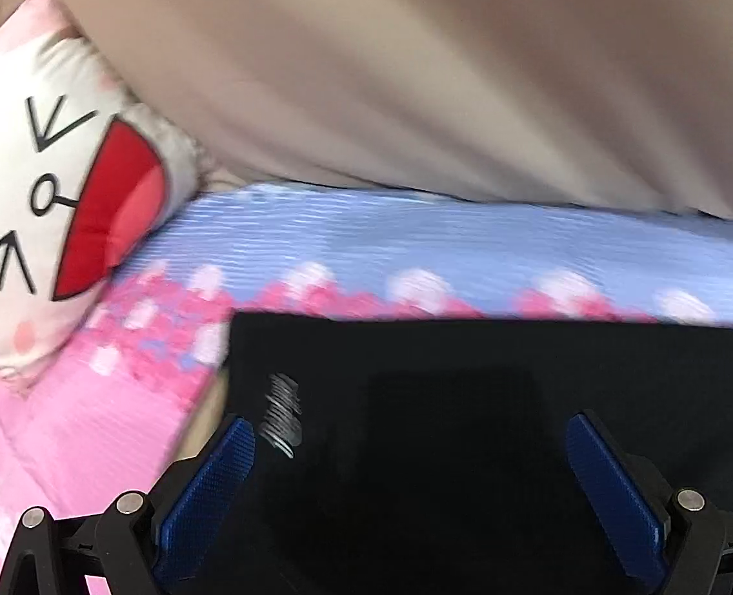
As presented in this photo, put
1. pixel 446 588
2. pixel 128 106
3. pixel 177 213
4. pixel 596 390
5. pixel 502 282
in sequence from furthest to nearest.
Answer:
pixel 177 213 > pixel 128 106 > pixel 502 282 > pixel 596 390 > pixel 446 588

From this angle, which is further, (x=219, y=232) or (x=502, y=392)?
(x=219, y=232)

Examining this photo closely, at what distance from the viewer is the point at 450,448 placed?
194 mm

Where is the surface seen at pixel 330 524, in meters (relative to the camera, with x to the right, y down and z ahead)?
(-0.021, 0.115, 0.180)

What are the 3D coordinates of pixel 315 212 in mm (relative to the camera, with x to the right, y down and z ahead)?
(-47, -77, 356)

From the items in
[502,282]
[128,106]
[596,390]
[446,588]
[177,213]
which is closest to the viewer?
[446,588]

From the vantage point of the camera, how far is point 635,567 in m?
0.056

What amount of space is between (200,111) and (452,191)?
23.3 centimetres

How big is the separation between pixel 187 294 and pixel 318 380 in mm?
169

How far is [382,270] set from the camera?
0.295 metres

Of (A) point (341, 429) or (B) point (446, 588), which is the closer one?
(B) point (446, 588)

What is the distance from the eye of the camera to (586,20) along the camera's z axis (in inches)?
5.41

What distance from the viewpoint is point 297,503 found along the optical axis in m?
0.191

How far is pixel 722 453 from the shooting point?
0.448 ft

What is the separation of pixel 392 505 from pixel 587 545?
0.325 ft

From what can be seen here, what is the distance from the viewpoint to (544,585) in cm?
13.4

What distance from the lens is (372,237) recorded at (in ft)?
1.049

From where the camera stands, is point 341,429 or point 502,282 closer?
point 341,429

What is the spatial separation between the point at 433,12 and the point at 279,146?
0.607 feet

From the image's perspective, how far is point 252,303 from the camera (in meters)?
0.306

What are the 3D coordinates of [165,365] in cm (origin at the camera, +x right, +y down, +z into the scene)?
(-16.0, 5.2, 28.4)

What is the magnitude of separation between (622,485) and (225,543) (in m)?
0.199

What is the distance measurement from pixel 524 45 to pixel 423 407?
20.8 centimetres
